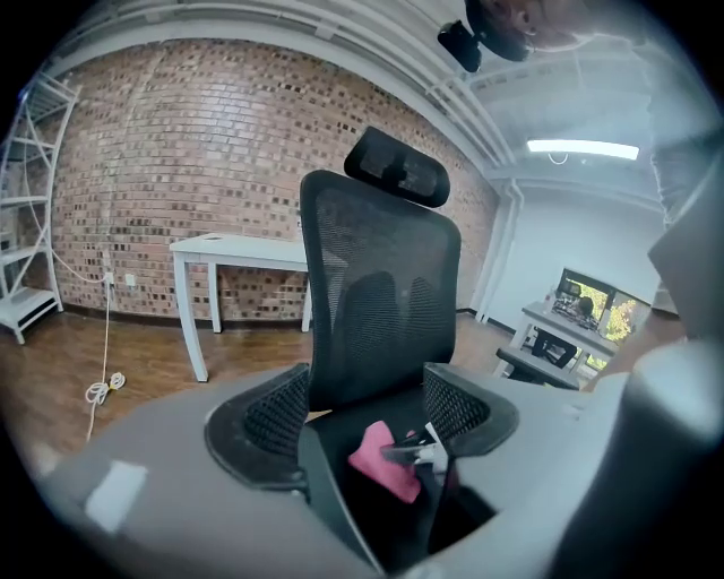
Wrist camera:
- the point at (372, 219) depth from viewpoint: 0.389m
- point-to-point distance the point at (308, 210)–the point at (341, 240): 0.089m
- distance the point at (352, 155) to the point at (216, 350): 1.406m
